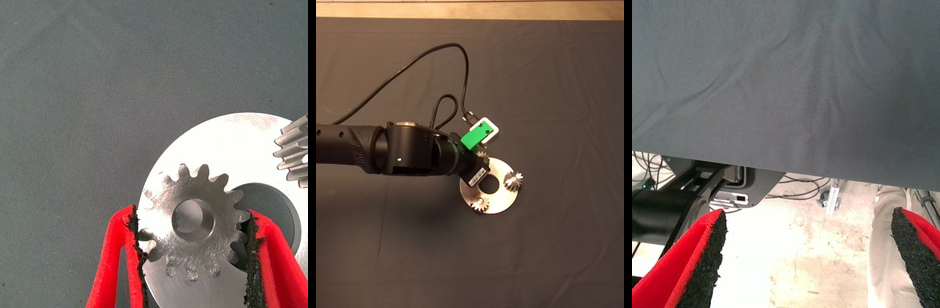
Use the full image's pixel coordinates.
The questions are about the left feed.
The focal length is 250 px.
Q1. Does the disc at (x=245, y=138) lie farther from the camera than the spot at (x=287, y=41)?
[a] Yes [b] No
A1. [b] No

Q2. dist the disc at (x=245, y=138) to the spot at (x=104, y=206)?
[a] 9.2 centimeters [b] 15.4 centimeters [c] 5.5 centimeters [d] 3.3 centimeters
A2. [a] 9.2 centimeters

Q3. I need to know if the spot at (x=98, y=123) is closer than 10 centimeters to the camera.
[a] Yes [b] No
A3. [b] No

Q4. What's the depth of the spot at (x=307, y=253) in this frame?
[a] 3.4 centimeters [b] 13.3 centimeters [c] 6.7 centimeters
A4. [b] 13.3 centimeters

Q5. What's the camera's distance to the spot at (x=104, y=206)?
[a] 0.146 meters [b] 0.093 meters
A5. [a] 0.146 meters

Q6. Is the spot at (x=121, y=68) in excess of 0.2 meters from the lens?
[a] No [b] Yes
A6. [a] No

